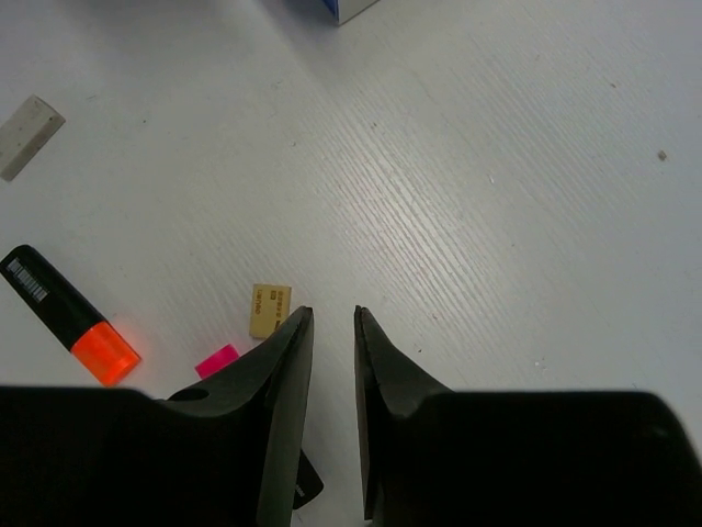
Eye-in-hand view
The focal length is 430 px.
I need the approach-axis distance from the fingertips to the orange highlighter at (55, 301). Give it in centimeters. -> Around 6.7 cm.
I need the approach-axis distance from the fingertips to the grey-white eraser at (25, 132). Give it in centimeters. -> Around 15.7 cm.
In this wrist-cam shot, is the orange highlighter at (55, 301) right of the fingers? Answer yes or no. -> No.
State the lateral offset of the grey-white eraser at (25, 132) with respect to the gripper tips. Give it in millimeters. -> 203 mm to the left.
